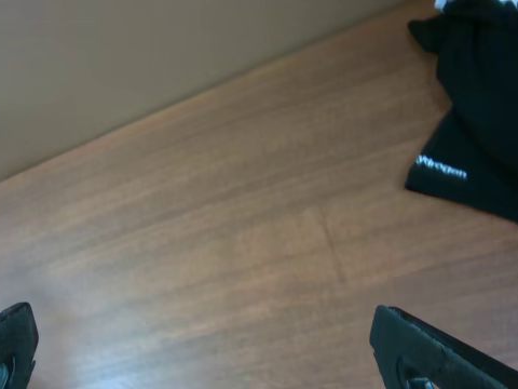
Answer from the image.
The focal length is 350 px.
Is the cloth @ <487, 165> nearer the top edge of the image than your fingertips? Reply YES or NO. YES
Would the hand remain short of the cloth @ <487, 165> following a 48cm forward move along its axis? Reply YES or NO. NO
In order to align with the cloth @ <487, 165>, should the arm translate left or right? Right
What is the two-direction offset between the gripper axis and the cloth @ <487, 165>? 25.7cm right, then 4.0cm down
